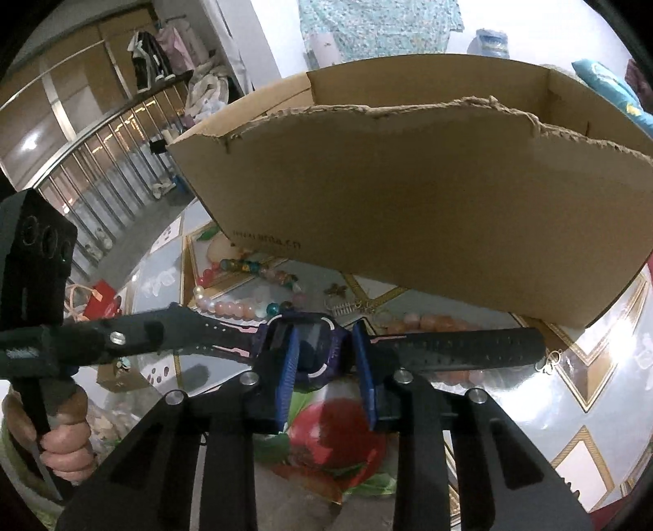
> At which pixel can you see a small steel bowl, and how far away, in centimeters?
Not visible
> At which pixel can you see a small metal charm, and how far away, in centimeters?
x=344, y=307, 14.2 cm
